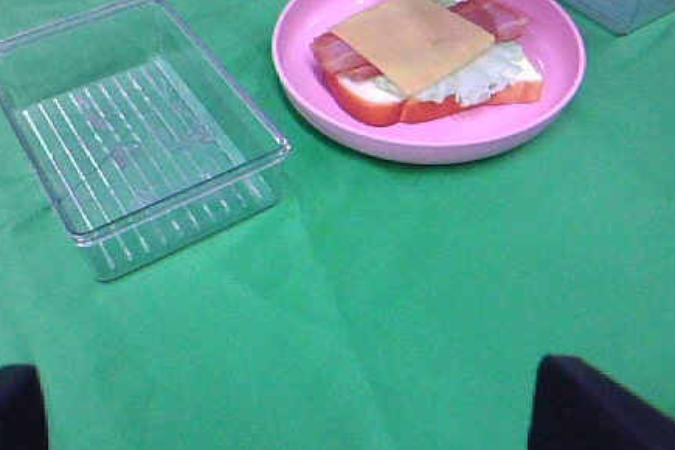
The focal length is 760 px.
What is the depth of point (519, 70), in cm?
51.3
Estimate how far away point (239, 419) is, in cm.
38.3
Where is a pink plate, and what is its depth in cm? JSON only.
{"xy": [483, 131], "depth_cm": 50.3}
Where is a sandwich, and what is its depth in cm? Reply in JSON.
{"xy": [418, 56], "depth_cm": 51.2}
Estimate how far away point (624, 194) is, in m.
0.472
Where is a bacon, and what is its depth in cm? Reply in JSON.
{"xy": [480, 10], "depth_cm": 54.4}
